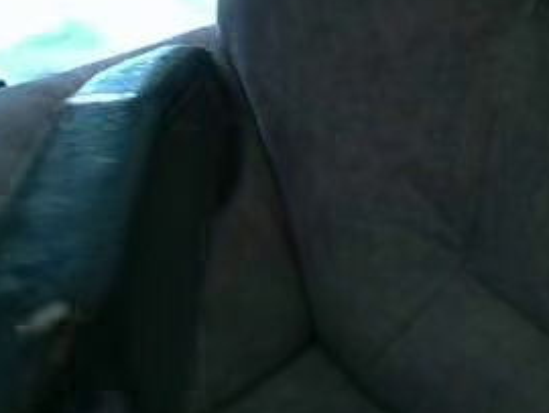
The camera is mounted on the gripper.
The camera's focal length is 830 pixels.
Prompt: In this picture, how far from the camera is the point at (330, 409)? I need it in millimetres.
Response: About 594 millimetres

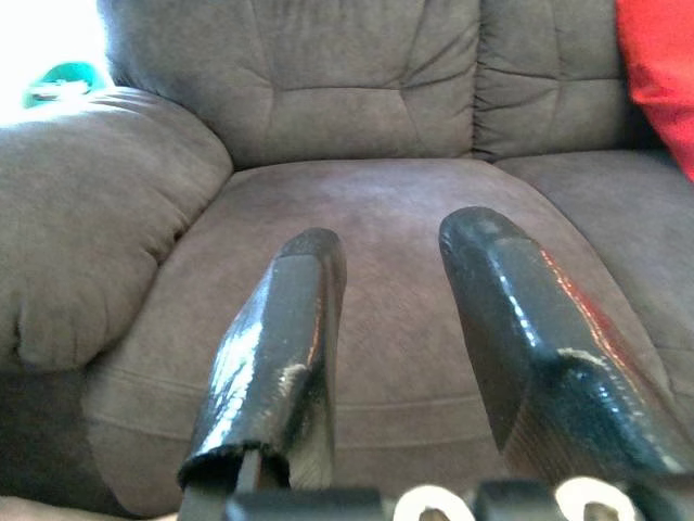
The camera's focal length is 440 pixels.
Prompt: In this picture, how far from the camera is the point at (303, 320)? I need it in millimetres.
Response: About 61 millimetres

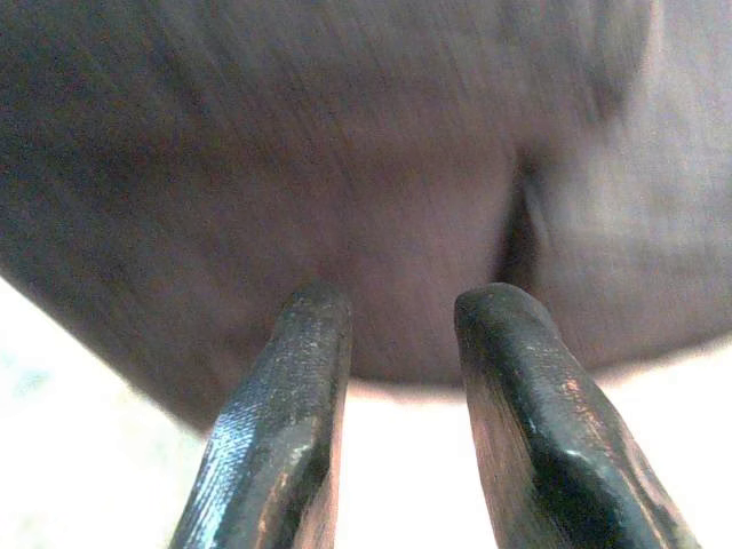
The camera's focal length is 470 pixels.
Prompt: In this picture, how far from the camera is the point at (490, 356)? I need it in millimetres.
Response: About 72 millimetres

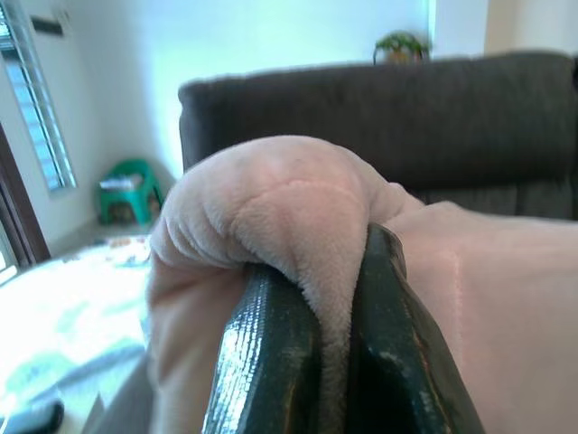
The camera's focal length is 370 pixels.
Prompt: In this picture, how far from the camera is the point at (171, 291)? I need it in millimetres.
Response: About 107 millimetres

